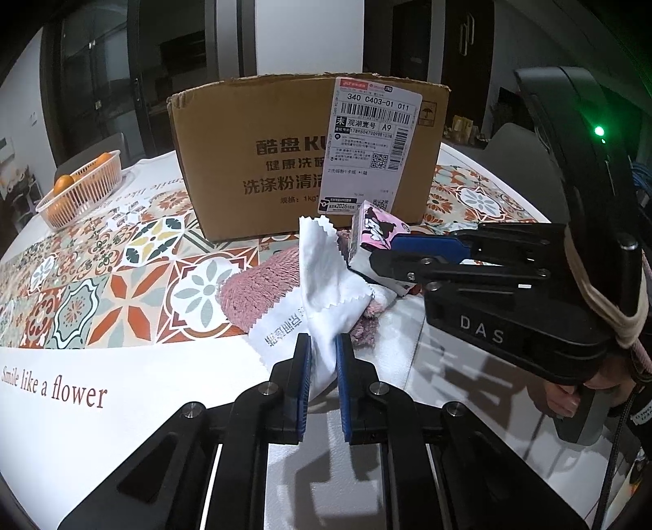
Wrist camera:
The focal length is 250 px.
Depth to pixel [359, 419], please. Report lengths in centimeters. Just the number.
6.8
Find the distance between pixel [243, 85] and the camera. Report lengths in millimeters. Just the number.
132
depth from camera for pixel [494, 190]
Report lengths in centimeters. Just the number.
35.0
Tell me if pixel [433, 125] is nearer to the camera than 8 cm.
no
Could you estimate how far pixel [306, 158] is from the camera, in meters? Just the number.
0.185
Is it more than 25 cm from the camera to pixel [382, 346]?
no
